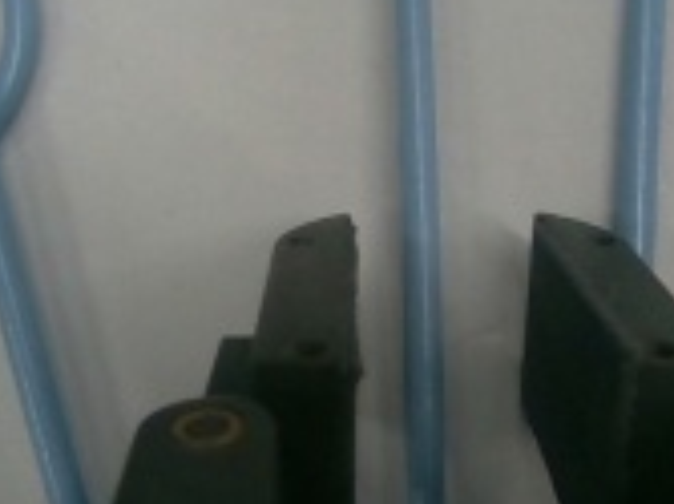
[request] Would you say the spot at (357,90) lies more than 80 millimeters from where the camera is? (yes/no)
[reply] Yes.
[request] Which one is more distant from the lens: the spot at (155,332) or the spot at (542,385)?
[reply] The spot at (155,332).
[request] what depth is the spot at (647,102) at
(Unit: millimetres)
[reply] 111 millimeters.
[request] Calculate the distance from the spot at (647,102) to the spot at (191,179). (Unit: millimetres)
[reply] 60 millimeters.
